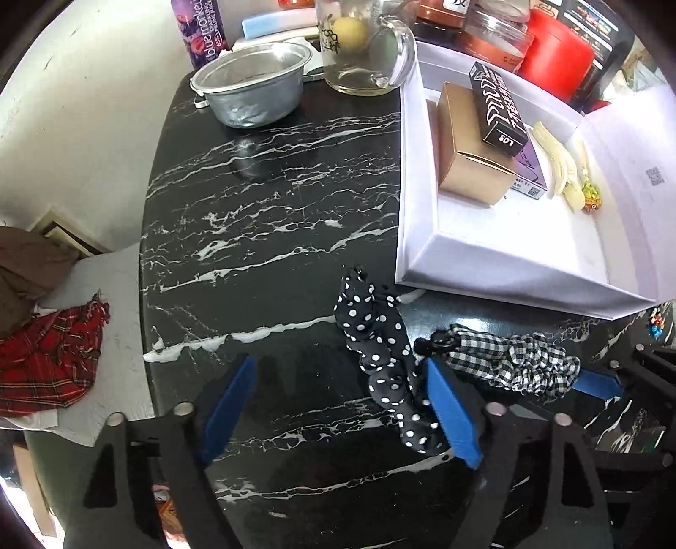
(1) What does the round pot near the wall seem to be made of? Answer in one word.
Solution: Metal
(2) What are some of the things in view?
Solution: Table, scrunchies, open box, pot, glass mug, small cartons
(3) Hey, which is nearer the camera, the surface at (557, 275) or the black marble table at (262, 203)?
Solution: the surface at (557, 275)
(4) Guess how far the black polka-dot scrunchie at (379, 359) is from the lens. Write numbers in words.
Solution: eleven centimetres
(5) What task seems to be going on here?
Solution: The robot seems to be handling hair accessories, perhaps to put them in the open box.
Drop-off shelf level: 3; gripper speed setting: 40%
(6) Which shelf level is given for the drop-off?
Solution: The drop-off shelf level is 3.
(7) Can you measure the surface at (195, 330) to the black polka-dot scrunchie at (379, 359)? Write numbers in words.
Solution: ten centimetres
(8) What depth would a depth sensor at the camera report for the checkered scrunchie at (508, 363)? Write numbers in words.
Solution: eleven centimetres
